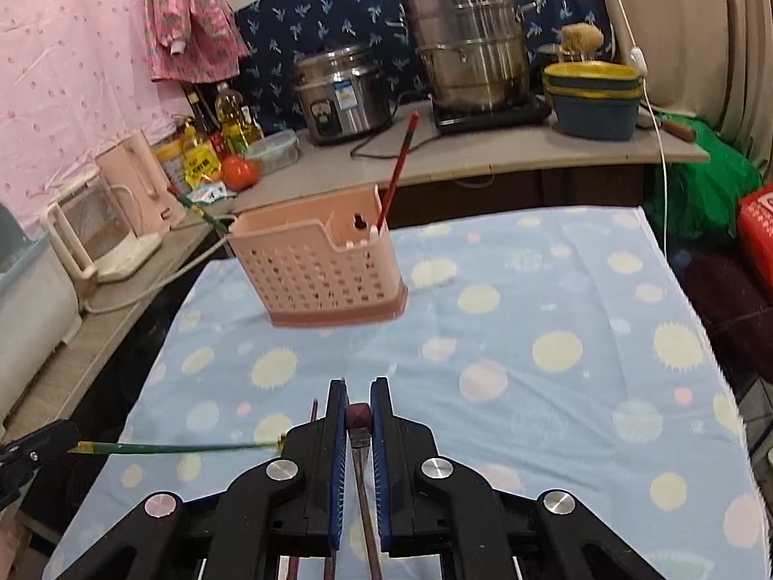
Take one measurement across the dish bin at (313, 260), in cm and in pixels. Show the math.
True size ≈ 15.8 cm
Edge pixels: (304, 199), (330, 325)
Size in pixels = √((330 − 304)² + (325 − 199)²) = 129 px
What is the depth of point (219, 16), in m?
0.969
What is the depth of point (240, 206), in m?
0.876
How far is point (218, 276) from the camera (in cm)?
69.5
